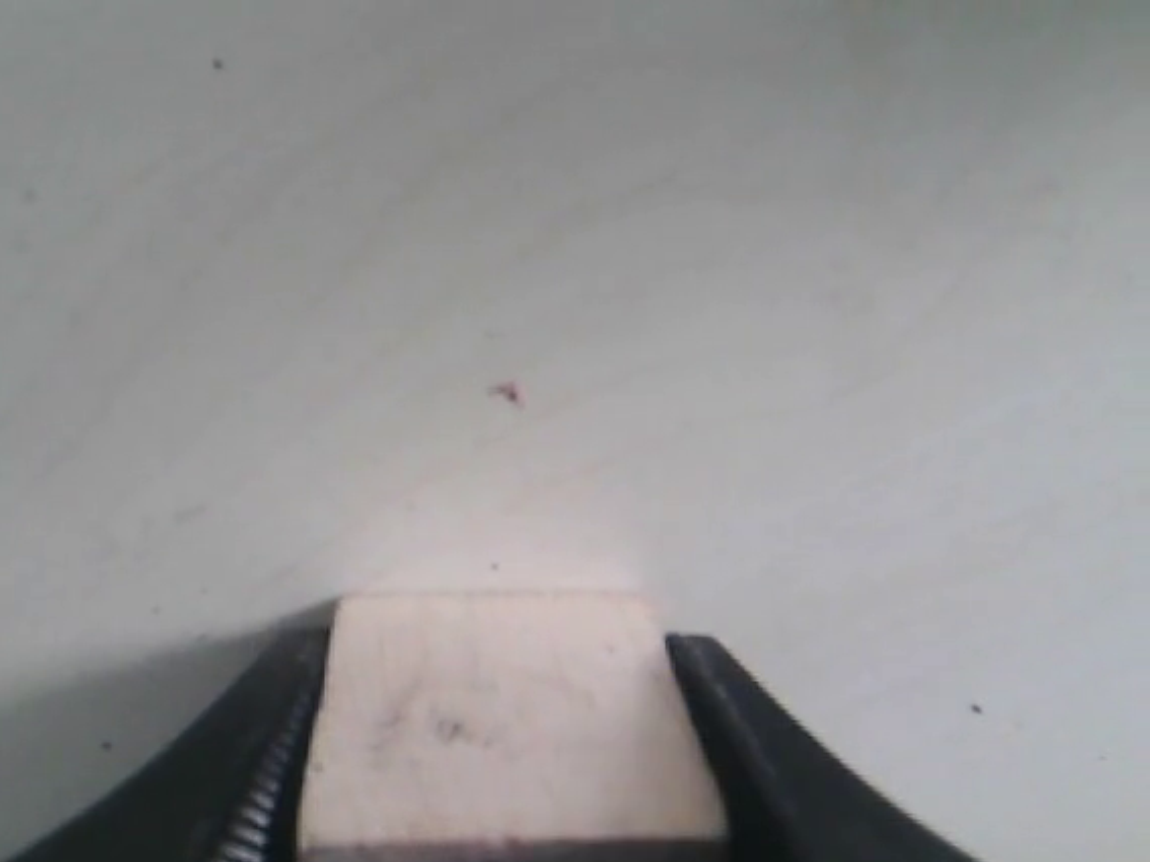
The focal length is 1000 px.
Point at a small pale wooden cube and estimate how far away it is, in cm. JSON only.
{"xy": [512, 812], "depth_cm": 8.5}
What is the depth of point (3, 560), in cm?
11.7
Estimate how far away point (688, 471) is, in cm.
11.8
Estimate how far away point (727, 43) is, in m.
0.100
